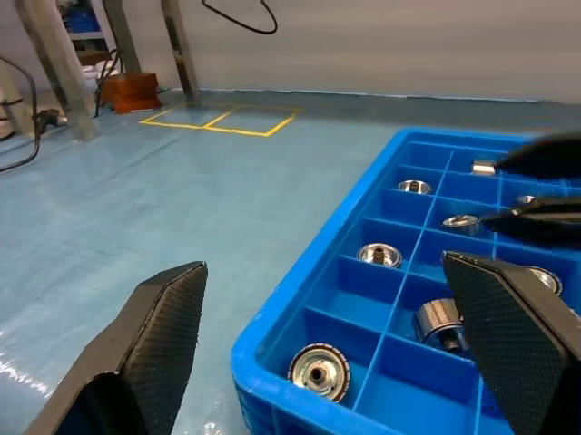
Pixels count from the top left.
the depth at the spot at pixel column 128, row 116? 802 millimetres
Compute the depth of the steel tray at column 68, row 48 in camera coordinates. I can't spot any steel tray.
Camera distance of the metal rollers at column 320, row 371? 209 millimetres
